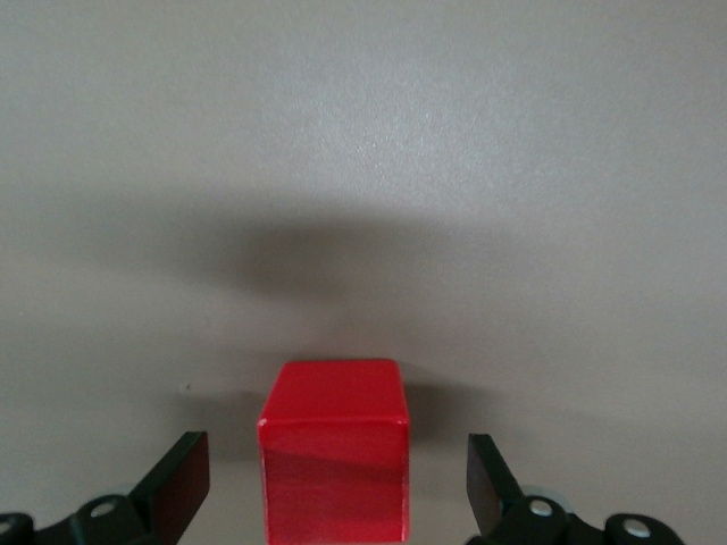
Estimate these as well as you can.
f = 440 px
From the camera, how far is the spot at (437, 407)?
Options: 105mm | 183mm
183mm
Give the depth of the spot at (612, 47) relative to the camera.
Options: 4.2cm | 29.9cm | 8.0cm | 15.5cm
15.5cm
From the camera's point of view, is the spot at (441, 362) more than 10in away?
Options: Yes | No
No
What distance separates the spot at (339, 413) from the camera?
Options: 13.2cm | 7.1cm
13.2cm
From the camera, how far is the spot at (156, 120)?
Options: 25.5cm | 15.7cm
15.7cm
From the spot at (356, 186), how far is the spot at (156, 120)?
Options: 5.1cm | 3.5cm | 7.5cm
7.5cm
